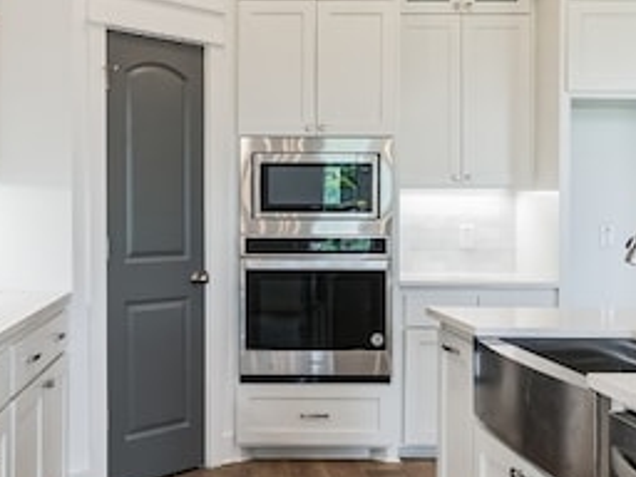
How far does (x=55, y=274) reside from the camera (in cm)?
335

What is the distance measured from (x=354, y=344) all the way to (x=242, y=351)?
0.57 m

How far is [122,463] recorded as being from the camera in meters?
3.65

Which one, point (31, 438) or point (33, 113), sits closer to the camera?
point (31, 438)

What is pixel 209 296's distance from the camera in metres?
4.02

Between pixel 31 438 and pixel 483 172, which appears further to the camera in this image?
pixel 483 172

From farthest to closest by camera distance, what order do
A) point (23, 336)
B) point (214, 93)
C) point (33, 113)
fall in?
point (214, 93)
point (33, 113)
point (23, 336)

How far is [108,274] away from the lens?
358 centimetres

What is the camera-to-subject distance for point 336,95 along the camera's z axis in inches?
163

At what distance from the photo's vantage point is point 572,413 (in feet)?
6.38

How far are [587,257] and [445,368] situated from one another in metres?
2.34

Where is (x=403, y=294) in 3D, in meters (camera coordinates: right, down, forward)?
(0.42, 0.28, 4.27)

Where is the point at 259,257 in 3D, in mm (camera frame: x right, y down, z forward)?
(-303, 90, 4059)

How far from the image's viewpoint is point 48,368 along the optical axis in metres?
2.94

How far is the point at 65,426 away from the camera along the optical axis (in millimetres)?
3336

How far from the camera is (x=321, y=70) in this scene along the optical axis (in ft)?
13.5

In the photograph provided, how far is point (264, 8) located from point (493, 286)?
1821 mm

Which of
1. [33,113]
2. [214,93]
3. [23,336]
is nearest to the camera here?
[23,336]

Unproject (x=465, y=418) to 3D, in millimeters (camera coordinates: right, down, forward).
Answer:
(451, 562, 2668)

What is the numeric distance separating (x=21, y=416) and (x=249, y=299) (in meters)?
1.67

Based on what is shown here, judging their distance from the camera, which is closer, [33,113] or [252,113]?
[33,113]

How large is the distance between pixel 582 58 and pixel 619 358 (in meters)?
2.34

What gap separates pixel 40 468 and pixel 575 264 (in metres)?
3.25
